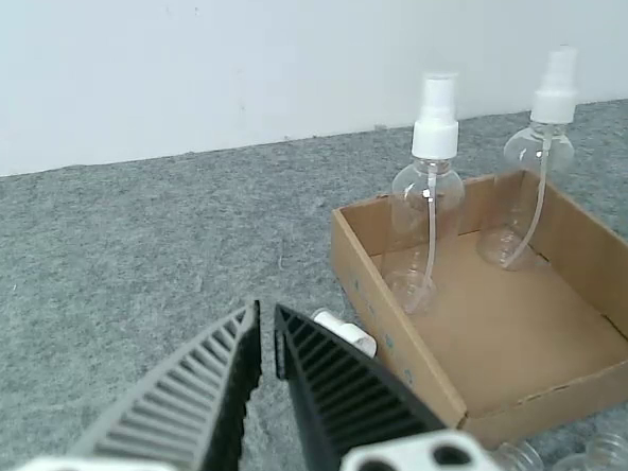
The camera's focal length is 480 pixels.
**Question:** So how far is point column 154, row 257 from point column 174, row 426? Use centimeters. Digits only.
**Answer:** 36.3

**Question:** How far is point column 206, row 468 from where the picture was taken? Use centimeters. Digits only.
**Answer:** 7.9

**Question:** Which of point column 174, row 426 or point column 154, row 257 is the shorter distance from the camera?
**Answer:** point column 174, row 426

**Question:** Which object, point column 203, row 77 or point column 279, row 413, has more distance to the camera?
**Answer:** point column 203, row 77

